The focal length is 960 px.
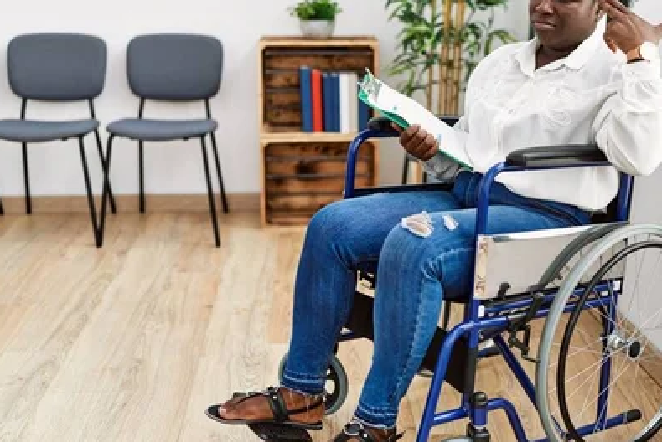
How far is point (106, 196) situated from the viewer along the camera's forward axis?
4.09 metres

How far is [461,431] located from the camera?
224 cm

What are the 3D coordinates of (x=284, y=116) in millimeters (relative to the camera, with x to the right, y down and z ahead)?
(-192, -430, 3921)

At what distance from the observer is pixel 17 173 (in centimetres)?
418

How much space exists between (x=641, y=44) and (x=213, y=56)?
7.91ft

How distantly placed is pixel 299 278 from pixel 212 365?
66 centimetres

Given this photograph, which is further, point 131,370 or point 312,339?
point 131,370

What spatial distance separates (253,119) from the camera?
164 inches

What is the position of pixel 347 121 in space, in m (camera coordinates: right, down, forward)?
(0.07, -0.40, 3.81)

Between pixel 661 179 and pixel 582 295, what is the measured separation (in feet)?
2.58

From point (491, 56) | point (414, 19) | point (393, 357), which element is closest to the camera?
point (393, 357)

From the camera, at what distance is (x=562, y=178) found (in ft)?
6.40

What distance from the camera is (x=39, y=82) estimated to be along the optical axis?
390 centimetres

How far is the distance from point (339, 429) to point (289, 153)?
192 cm

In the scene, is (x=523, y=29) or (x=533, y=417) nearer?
(x=533, y=417)

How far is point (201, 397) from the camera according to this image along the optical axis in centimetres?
243

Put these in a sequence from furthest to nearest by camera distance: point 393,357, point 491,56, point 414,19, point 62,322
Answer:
point 414,19
point 62,322
point 491,56
point 393,357

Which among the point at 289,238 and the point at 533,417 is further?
the point at 289,238

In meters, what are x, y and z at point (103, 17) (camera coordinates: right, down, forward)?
(-0.94, -0.85, 4.00)

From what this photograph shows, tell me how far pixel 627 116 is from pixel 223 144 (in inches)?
104

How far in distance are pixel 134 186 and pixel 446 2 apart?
1593mm

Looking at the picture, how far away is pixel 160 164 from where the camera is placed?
13.7 ft

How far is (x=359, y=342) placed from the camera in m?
2.75
